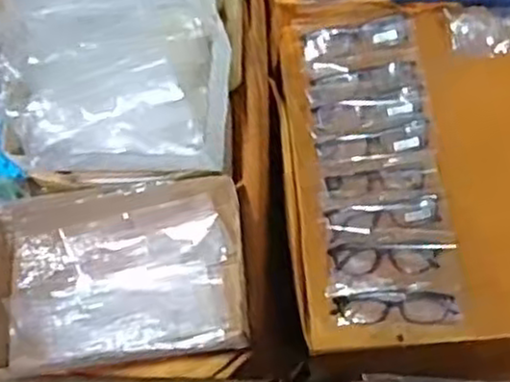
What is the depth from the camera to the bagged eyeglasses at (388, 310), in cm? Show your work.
Edge pixels: (332, 308), (460, 308)
True size parallel to the image plane ≈ 14.2 cm
Size in pixels = 460 − 332 = 128 px
Focal length ≈ 710 px
Distance = focal length × true size / size in pixels = 710 × 14.2 / 128 = 78.8 cm
